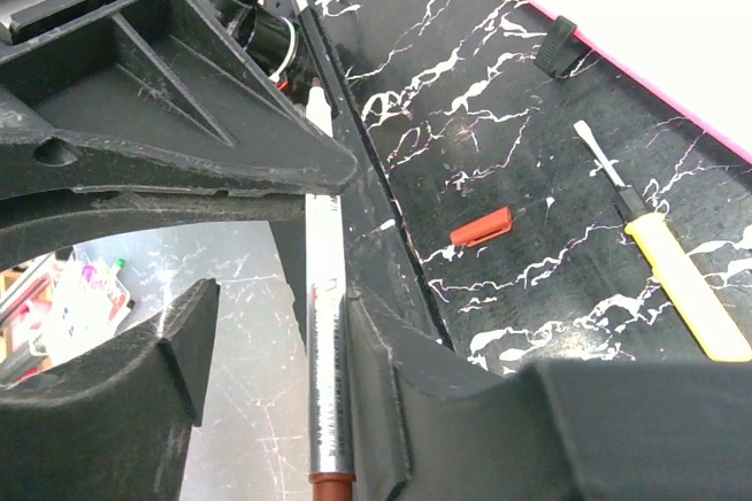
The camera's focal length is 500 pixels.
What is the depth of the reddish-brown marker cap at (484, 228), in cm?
32.6
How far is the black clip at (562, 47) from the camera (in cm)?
27.3
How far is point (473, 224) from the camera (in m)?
0.332
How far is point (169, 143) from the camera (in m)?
0.134
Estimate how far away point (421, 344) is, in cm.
9.1
